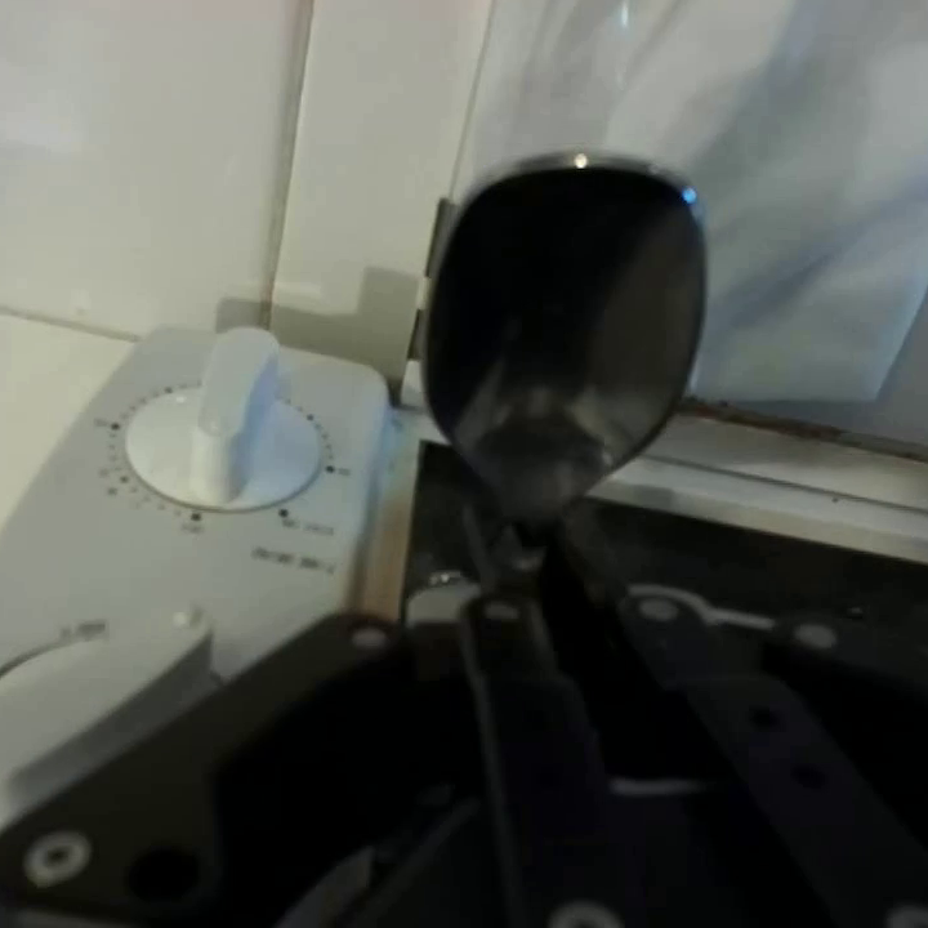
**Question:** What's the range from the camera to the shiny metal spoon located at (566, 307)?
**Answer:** The depth is 0.154 m.

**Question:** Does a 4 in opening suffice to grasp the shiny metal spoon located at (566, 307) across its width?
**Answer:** Yes

